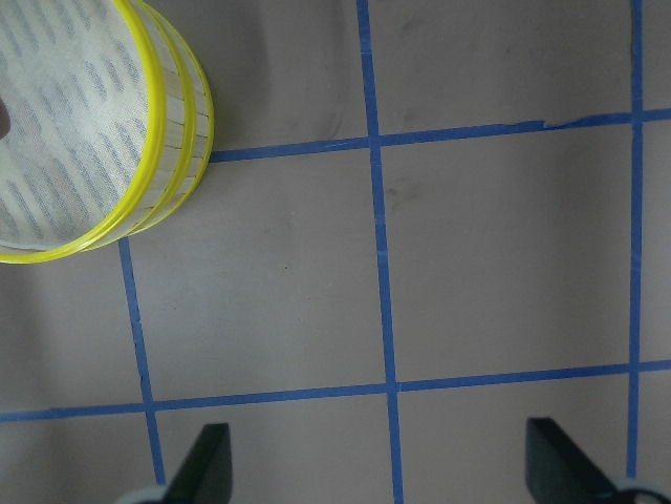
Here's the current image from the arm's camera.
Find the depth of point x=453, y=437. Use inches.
19.1 in
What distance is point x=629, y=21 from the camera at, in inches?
16.4 in
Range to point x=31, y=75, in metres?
0.347 m
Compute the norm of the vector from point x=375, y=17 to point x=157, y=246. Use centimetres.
28.6 cm
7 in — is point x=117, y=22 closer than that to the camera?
no
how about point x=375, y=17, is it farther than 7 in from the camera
yes
